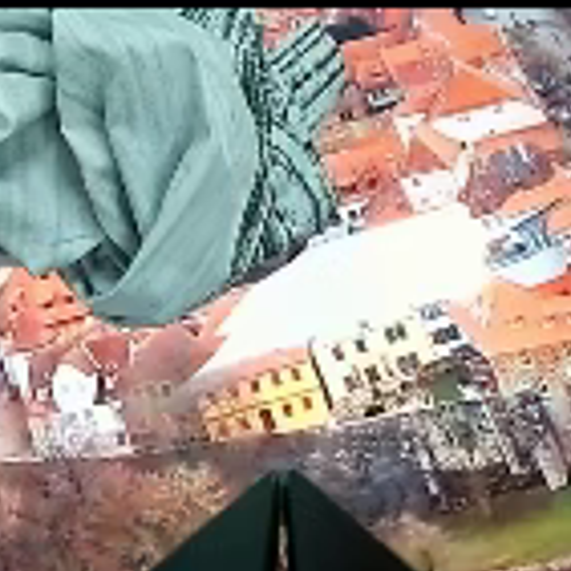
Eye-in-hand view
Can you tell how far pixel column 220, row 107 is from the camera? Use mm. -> It's roughly 481 mm from the lens.
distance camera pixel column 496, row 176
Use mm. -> Looks like 533 mm.
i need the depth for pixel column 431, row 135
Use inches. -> Around 21.4 in.
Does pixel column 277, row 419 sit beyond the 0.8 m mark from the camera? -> nope
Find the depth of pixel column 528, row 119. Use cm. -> Depth: 55.1 cm.
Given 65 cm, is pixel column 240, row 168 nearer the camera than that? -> yep
